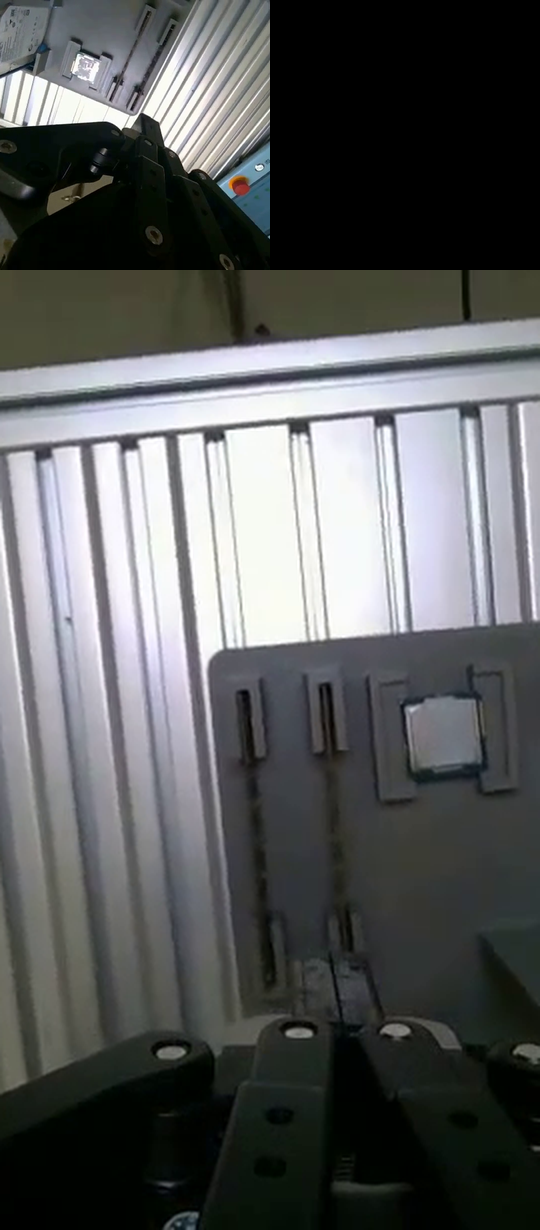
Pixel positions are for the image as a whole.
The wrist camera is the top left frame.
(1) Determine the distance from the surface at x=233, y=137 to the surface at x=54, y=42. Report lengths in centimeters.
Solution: Around 34.1 cm
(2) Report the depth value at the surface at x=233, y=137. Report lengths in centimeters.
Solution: Around 41.2 cm
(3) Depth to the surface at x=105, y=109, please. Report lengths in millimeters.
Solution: Around 378 mm
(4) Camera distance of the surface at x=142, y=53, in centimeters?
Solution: Around 32.6 cm
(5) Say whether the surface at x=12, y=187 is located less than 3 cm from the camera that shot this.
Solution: No
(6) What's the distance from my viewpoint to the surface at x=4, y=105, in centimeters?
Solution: Around 37.3 cm
